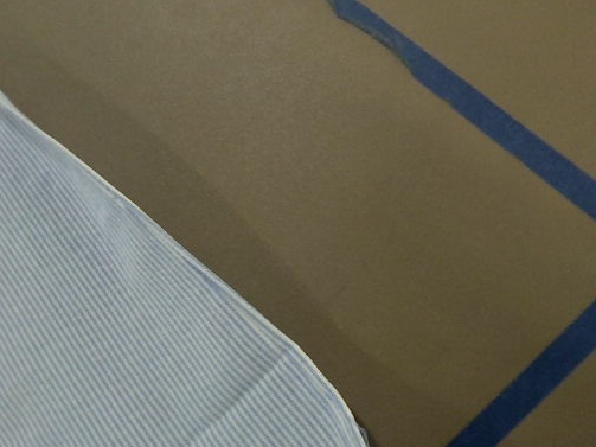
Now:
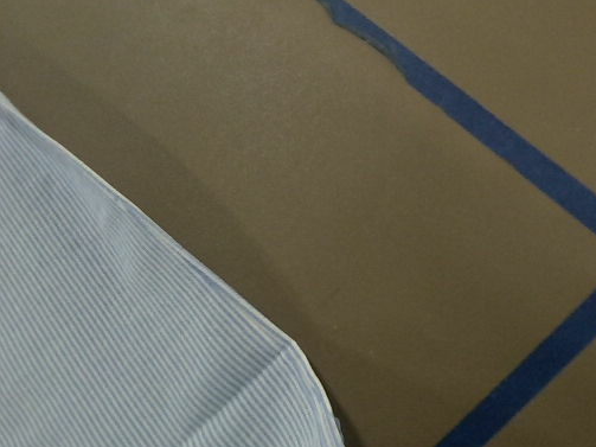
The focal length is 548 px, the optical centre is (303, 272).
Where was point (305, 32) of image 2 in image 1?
[308, 26]
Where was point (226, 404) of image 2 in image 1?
[230, 409]
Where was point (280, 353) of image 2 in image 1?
[282, 357]
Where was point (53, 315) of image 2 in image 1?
[53, 316]
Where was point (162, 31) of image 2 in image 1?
[163, 26]
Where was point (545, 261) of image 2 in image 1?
[556, 258]
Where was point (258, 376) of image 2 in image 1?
[261, 380]
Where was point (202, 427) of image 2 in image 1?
[205, 431]
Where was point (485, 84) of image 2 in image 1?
[492, 78]
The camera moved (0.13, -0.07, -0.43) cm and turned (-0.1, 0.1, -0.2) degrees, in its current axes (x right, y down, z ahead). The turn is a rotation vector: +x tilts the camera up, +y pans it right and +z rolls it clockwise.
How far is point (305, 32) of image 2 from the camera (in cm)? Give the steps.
Same point in image 1: (308, 26)
Lens distortion: small
With the camera's turn undone = (308, 26) rotated by (0.1, -0.1, 0.2) degrees = (308, 25)
Disparity in y = 25 - 32 = -7 px, too small to triangulate
Depth by eye ~ 22.0 cm
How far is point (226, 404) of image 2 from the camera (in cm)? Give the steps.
Same point in image 1: (230, 409)
Lens distortion: small
With the camera's turn undone = (230, 409) rotated by (0.1, -0.1, 0.2) degrees = (229, 408)
Disparity in y = 408 - 404 = 4 px, too small to triangulate
Depth by eye ~ 19.9 cm
